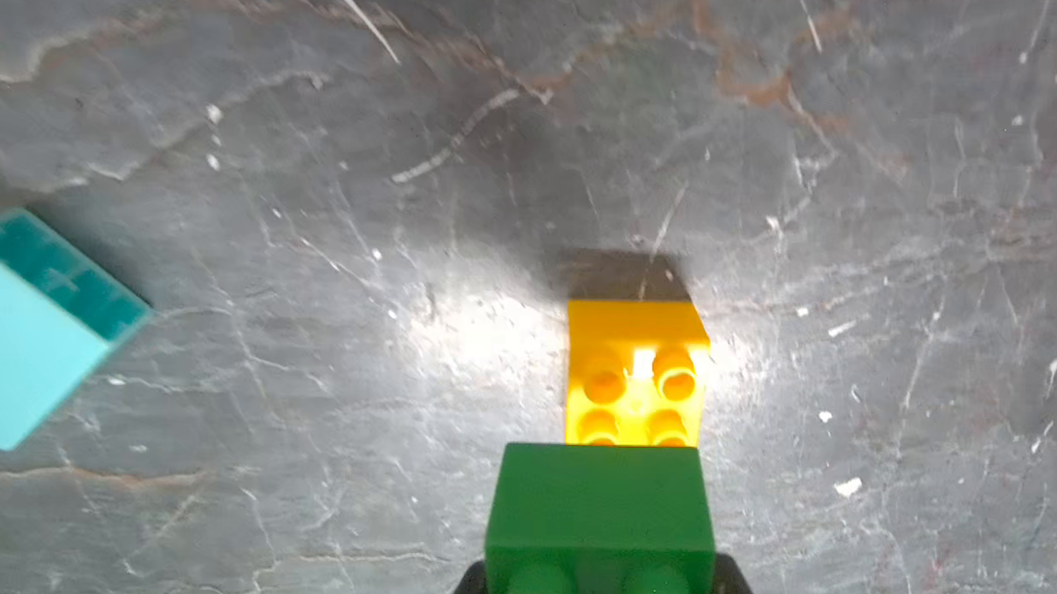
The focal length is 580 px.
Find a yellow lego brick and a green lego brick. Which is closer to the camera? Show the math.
Yellow lego brick: pixel (638, 347), depth ≈ 12.7 cm
Green lego brick: pixel (598, 525), depth ≈ 7.9 cm
Compare the depths: 7.9 < 12.7
Closer to the camera: green lego brick
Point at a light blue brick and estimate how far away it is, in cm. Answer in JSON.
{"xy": [11, 314], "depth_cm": 11.5}
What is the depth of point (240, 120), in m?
0.119
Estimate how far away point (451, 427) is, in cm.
15.2
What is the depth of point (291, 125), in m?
0.120
